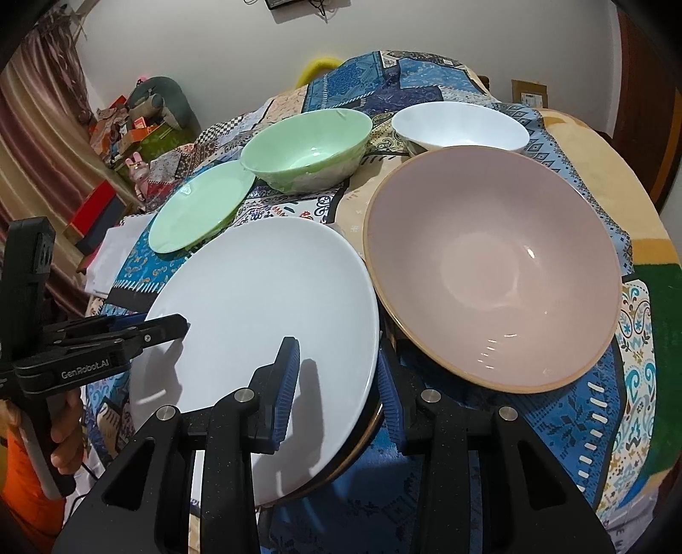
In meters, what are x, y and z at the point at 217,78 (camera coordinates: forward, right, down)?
(1.147, -0.720, -1.273)

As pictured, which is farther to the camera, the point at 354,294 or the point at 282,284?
the point at 282,284

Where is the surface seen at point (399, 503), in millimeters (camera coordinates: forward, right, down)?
(87, 30, 101)

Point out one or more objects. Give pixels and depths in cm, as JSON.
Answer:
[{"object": "large white plate", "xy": [264, 307], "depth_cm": 16.7}, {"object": "white spotted bowl", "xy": [460, 126], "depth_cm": 24.4}, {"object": "green bowl", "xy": [307, 145], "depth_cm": 29.9}, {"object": "big pink bowl", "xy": [490, 264], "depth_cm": 15.6}, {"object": "dark plate", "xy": [362, 431], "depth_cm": 10.8}, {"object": "green plate", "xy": [200, 205], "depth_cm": 33.8}]

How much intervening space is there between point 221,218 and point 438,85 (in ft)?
1.70

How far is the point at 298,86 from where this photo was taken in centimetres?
121.4

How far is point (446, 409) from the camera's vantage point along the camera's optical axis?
0.220 feet

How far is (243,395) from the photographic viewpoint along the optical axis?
0.08m

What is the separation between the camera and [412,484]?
91mm

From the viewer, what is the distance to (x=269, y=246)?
0.587 ft

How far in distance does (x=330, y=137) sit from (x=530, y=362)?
0.31 metres

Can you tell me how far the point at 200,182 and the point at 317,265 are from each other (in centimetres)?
33.7

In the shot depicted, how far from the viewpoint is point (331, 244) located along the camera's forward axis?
14.8cm

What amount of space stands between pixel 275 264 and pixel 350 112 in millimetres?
219

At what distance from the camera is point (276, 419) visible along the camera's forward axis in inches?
2.80

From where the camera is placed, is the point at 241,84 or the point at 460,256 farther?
the point at 241,84

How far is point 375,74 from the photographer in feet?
1.75

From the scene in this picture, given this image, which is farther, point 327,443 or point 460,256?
point 460,256
